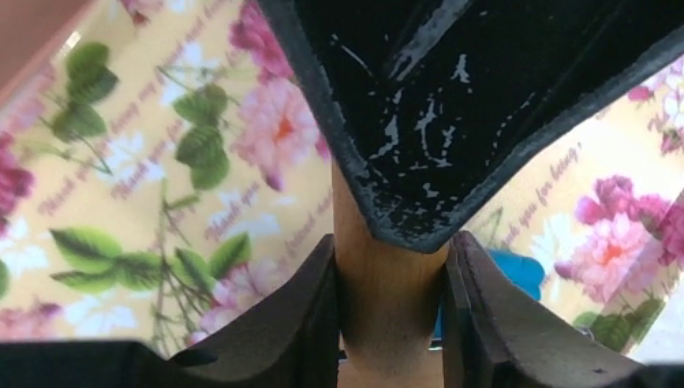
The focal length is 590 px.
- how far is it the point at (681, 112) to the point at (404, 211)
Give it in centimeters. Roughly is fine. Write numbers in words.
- seventeen centimetres
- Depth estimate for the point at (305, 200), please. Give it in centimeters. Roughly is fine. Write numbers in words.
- twenty-one centimetres
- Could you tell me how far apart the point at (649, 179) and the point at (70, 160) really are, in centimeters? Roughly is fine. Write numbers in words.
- twenty-one centimetres
